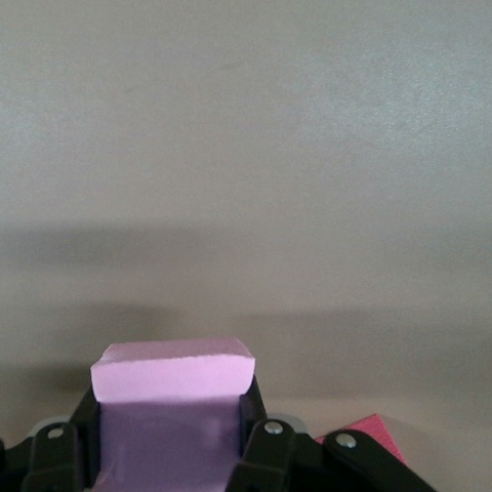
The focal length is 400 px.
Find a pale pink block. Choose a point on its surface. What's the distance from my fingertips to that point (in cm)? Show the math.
Where the fingertips would meet: at (175, 392), depth ≈ 16.4 cm
Pale pink block: at (211, 368), depth ≈ 13.3 cm
Ahead = object depth - fingertip depth = 13.3 - 16.4 = -3.1 cm
Right of the fingertips ≈ 1.4 cm
Down from the fingertips ≈ -1.9 cm
Straight-line distance = sqrt(ahead^2 + right^2 + down^2) = sqrt((-3.1)^2 + 1.4^2 + (-1.9)^2) = 3.9 cm
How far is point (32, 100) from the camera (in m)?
0.27
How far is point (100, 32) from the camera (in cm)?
25.8
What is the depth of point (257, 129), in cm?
25.8
